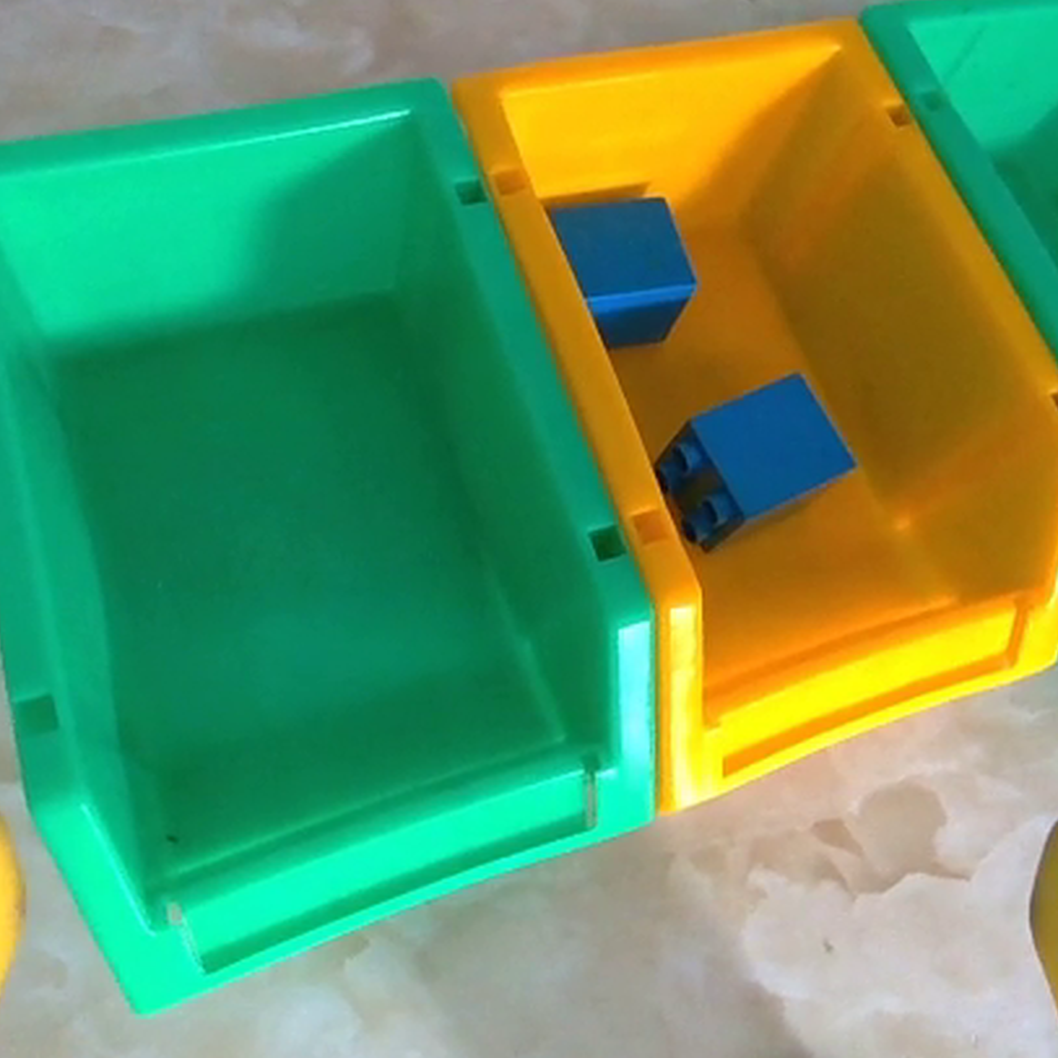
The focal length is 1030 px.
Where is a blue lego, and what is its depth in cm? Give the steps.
Pixel: (752, 456)
Edges: (718, 407), (775, 508)
Apparent size = √((775 - 718)² + (508 - 407)²) = 116 px
Actual size ≈ 3.1 cm
Depth = focal length × actual size / apparent size = 1030 × 3.1 / 116 = 27.5 cm
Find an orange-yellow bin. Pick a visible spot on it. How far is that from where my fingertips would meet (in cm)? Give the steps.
Where the fingertips would meet: at (527, 865), depth ≈ 9.4 cm
Orange-yellow bin: at (908, 588), depth ≈ 29.9 cm
Ahead = object depth - fingertip depth = 29.9 - 9.4 = 20.5 cm
Right of the fingertips ≈ 11.4 cm
Down from the fingertips ≈ -0.6 cm
Total distance = √(ahead² + right² + down²) = √(20.5² + 11.4² + (-0.6)²) = 23.5 cm
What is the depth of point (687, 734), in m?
0.226
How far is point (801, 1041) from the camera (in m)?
0.257
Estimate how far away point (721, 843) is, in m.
0.271
